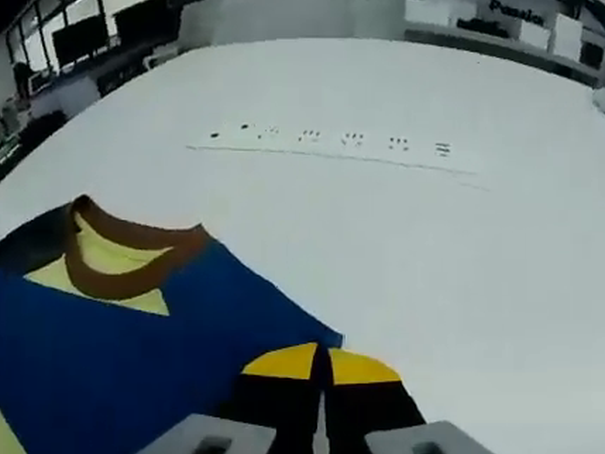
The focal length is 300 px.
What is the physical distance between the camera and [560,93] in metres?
0.391

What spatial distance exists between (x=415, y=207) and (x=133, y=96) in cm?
57.5

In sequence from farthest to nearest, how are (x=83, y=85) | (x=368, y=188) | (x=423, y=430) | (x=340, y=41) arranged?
(x=83, y=85) → (x=340, y=41) → (x=368, y=188) → (x=423, y=430)

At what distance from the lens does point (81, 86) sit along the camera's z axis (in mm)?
1423

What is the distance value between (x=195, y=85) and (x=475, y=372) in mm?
554

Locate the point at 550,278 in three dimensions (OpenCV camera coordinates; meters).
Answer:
(0.155, 0.035, 0.137)

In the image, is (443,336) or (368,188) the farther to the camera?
(368,188)

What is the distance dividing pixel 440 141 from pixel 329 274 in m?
0.184

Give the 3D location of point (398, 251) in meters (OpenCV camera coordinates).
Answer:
(0.057, 0.015, 0.171)

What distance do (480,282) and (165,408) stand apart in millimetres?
176

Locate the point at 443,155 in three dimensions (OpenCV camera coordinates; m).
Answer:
(0.126, -0.063, 0.239)

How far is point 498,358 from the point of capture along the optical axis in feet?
0.372

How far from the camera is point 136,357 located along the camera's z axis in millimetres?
128

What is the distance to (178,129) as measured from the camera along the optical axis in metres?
0.330

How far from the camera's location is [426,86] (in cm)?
37.2

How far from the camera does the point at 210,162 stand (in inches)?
10.31

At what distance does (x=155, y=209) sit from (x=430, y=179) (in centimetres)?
22.1

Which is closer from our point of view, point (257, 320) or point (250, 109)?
point (257, 320)

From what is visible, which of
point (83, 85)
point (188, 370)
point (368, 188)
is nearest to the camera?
point (188, 370)

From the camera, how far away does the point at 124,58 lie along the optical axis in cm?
158.7

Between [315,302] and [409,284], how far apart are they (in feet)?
0.172

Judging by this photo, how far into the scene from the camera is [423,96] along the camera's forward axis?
0.343 metres

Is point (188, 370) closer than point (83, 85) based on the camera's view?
Yes
